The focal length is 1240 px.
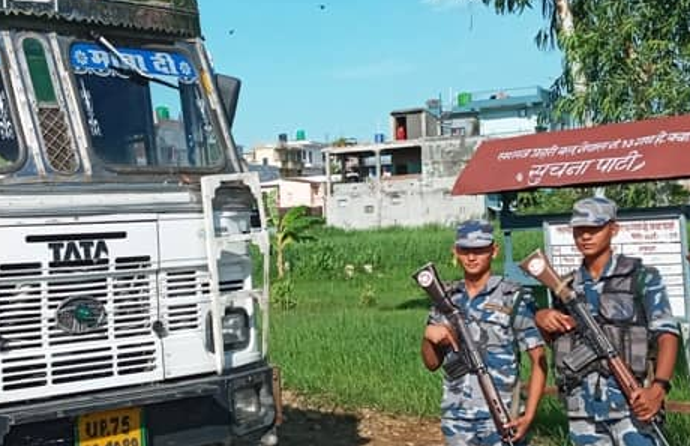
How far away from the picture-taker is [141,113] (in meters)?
6.25

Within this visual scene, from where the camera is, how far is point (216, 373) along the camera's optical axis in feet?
19.7

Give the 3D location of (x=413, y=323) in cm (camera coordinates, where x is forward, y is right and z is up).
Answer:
(1621, 88, -131)

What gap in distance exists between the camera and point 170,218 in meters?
5.89

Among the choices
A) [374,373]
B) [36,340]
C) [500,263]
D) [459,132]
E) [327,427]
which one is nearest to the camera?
[36,340]

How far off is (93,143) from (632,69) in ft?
20.2

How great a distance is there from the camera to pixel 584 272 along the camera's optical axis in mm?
5457

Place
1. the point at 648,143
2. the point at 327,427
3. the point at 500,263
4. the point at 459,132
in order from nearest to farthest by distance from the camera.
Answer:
the point at 648,143 → the point at 327,427 → the point at 500,263 → the point at 459,132

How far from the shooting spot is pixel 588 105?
11341 mm

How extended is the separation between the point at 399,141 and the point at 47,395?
63.4m

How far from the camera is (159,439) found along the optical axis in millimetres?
5756

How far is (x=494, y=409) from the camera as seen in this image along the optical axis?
18.0ft

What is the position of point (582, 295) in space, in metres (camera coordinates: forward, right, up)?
(5.38, 1.01, -0.31)

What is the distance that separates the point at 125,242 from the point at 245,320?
844 mm

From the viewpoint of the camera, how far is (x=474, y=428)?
562 cm

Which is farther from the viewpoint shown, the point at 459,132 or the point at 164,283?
the point at 459,132

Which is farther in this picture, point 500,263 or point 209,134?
point 500,263

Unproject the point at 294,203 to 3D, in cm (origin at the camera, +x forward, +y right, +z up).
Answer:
(2764, -113, 43)

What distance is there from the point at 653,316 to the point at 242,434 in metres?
2.05

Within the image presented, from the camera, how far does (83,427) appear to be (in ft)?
17.8

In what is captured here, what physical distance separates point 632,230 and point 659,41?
2.79m

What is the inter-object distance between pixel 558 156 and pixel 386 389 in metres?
3.50

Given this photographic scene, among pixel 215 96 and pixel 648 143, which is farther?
pixel 648 143
